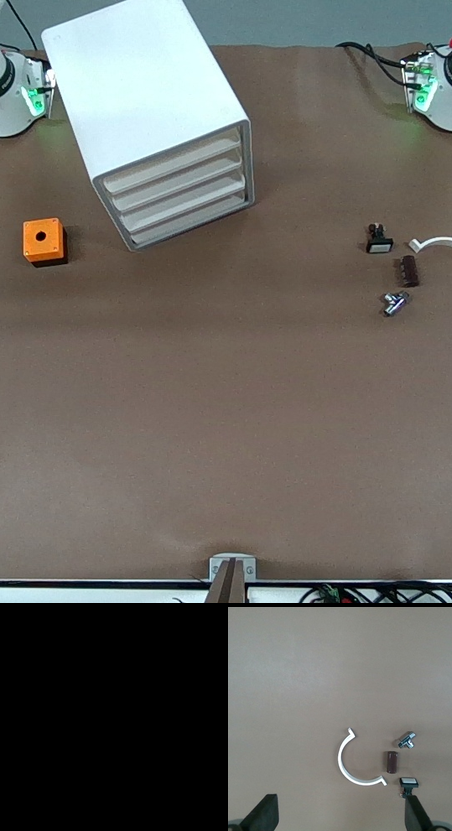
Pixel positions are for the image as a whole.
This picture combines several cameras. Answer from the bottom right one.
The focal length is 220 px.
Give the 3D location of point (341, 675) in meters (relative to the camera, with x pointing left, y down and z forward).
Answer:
(-0.005, -0.123, 0.624)

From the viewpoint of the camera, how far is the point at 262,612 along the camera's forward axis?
62.2 centimetres

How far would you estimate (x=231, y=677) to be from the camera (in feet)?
2.13

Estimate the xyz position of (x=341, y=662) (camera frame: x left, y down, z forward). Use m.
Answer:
(-0.005, -0.161, 0.620)

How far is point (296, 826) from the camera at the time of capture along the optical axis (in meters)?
0.69

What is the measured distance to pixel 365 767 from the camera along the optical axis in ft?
2.13

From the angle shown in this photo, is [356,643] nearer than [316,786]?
Yes

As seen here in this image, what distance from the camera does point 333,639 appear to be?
0.61 m

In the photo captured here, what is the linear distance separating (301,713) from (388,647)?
31.1 centimetres

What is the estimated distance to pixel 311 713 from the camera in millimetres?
643

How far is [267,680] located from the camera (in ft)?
2.11

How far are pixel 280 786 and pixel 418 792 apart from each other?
0.43 m

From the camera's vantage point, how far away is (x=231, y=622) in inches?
24.86

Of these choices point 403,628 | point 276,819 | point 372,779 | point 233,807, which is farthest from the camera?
point 233,807

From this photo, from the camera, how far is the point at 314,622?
2.014 feet

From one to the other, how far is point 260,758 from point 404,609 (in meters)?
0.60

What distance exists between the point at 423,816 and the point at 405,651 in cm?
56.3

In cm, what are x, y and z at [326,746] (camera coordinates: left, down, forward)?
(4.0, 8.3, 65.0)

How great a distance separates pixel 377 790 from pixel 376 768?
7.0 cm

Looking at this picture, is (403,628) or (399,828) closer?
(403,628)

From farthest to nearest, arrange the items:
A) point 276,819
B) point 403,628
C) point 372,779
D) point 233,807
point 233,807 > point 372,779 > point 403,628 > point 276,819

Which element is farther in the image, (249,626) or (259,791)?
(259,791)

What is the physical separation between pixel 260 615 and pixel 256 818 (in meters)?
0.63
